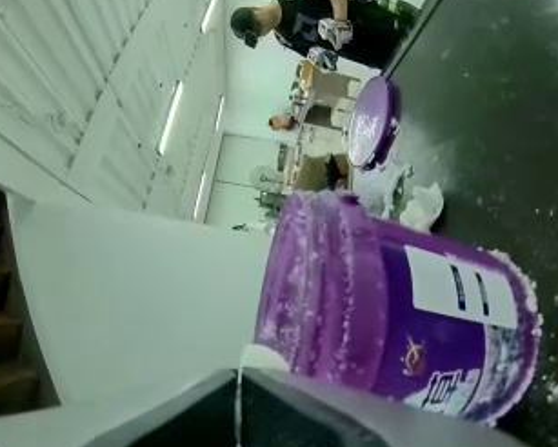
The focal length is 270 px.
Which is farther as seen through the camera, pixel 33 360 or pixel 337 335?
pixel 33 360

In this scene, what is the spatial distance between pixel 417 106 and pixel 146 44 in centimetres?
338.0

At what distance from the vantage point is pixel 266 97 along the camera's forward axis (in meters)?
4.821

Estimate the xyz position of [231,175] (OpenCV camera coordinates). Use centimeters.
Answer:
(-76.6, -79.7, 441.3)

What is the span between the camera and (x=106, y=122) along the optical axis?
86.44 inches

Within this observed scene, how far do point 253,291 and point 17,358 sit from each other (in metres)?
1.299

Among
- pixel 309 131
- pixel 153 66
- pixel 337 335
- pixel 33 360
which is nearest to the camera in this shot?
pixel 337 335

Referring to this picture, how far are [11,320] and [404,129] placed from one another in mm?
1652

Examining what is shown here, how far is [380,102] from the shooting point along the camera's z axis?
42.4cm

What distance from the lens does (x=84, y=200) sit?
1874mm

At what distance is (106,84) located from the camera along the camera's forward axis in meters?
2.108

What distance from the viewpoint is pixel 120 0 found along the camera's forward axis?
6.358 feet

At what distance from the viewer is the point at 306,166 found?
1075mm

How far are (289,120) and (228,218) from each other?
203.2 cm

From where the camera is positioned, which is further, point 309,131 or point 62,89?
point 309,131

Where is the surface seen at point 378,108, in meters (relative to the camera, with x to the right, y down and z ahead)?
(0.165, -0.187, 0.426)

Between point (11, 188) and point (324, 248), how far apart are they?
5.837 ft

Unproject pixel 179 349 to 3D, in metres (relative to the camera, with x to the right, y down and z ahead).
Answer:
(-0.471, 0.614, 1.186)

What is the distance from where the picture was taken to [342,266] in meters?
0.120

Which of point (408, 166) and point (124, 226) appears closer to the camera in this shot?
point (408, 166)

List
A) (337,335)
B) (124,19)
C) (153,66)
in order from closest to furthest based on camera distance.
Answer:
1. (337,335)
2. (124,19)
3. (153,66)

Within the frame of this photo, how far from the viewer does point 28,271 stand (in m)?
1.094

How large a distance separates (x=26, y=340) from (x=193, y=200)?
10.909 feet
